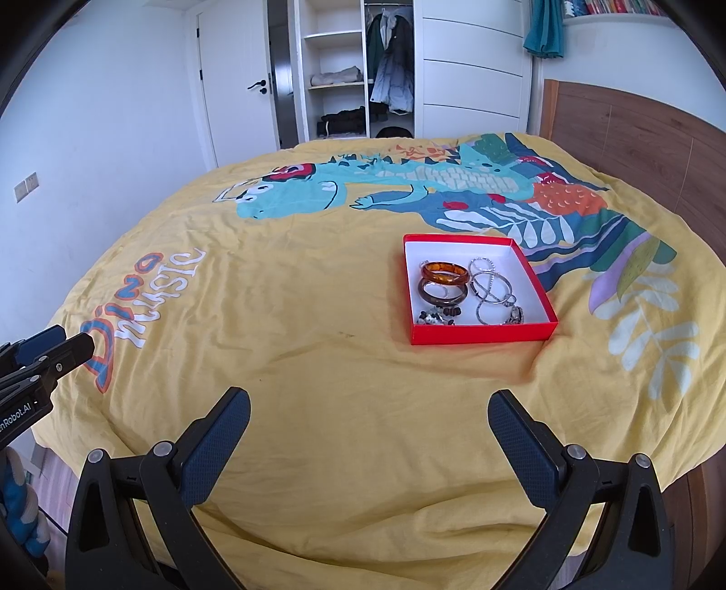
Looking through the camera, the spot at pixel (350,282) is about 0.44 m away.
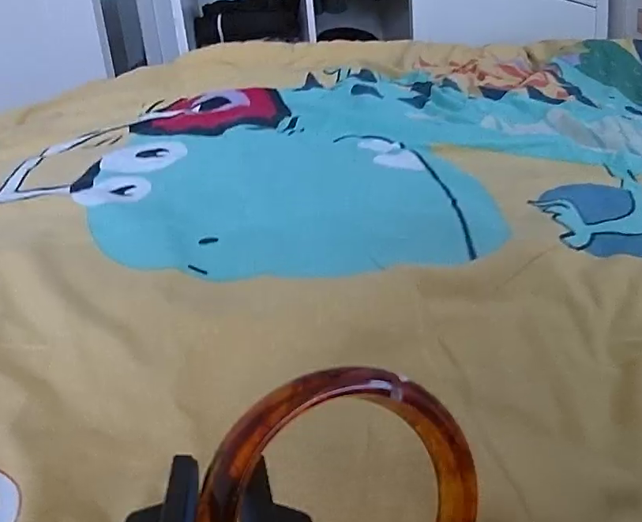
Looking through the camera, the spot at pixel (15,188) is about 0.43 m away.
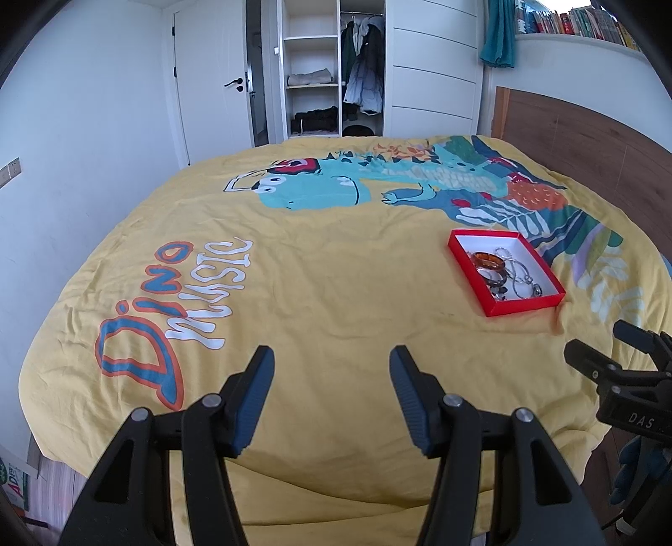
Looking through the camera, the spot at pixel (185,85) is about 1.47 m away.
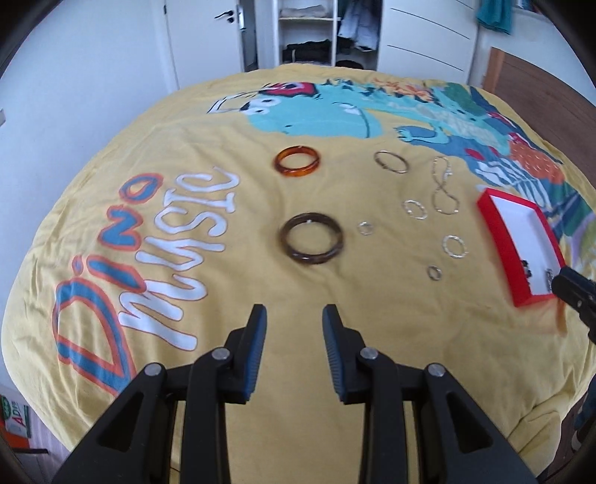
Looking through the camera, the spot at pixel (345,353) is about 0.08 m away.
